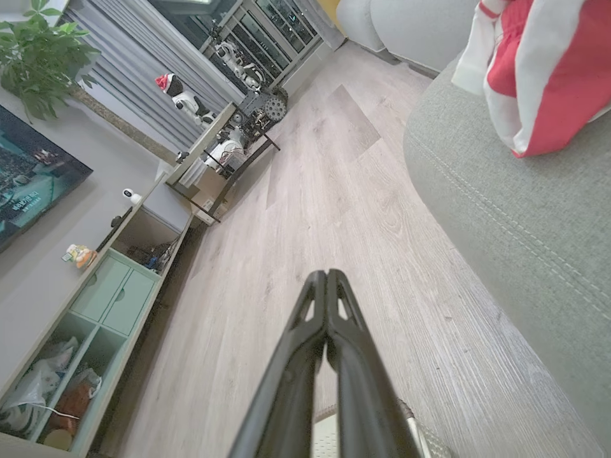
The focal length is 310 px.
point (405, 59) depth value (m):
1.30
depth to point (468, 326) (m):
0.55
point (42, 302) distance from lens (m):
1.71
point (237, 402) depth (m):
0.93
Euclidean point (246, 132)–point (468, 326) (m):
3.22
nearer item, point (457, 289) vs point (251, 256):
point (457, 289)
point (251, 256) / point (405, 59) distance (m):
1.11
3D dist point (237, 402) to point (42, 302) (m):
1.41
